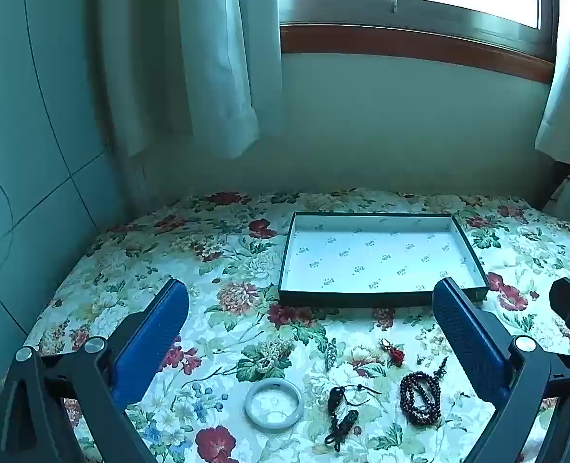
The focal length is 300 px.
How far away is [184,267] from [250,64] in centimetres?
42.1

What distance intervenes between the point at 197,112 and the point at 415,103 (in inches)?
20.58

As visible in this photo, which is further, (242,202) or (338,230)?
(242,202)

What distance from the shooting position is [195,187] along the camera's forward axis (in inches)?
32.84

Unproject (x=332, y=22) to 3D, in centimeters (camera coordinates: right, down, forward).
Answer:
(11.9, -56.0, 64.6)

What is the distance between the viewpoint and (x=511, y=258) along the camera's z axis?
45.7 centimetres

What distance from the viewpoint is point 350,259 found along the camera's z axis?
51.4 cm

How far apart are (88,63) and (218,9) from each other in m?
0.428

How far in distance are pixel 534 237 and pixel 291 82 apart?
2.267 feet

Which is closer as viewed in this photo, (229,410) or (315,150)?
(229,410)

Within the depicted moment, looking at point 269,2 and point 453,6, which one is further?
point 453,6

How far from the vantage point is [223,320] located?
423mm

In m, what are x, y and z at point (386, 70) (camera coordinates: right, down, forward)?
(0.241, -0.385, 0.606)

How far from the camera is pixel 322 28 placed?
561 mm

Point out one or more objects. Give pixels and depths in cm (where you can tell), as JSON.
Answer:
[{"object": "pale white stone bangle", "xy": [274, 404]}, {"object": "small red knotted charm", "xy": [395, 353], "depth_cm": 34.3}, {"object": "knotted tassel", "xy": [348, 417], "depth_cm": 28.4}, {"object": "floral-printed cloth-covered table", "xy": [225, 274], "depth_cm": 50.4}]

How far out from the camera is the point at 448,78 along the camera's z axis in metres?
0.590

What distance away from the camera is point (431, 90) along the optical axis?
2.026 ft

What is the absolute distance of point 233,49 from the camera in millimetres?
474
